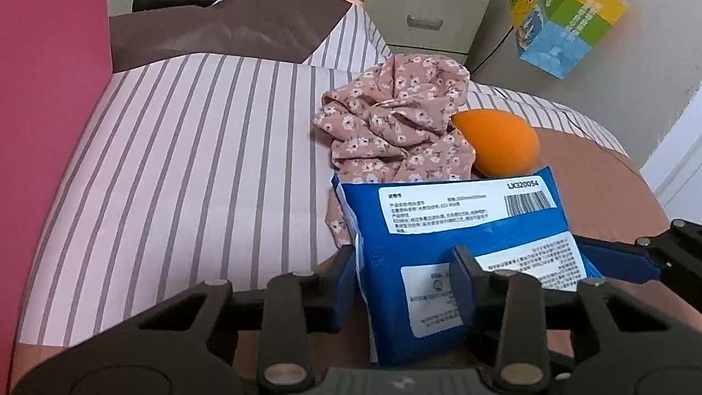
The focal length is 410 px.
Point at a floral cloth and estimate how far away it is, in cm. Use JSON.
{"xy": [391, 131], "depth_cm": 18.9}
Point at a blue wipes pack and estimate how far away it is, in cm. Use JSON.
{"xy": [406, 231], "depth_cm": 15.9}
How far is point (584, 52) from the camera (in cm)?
64.5
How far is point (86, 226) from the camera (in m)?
0.136
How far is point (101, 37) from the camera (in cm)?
17.6
